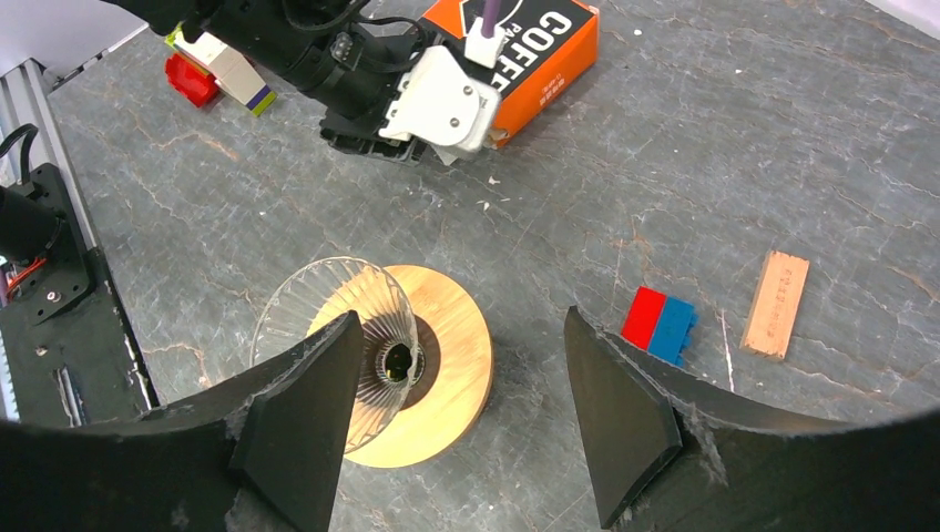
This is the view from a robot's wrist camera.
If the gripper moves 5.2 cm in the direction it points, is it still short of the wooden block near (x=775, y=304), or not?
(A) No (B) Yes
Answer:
B
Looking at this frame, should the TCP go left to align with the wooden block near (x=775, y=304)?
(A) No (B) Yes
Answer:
A
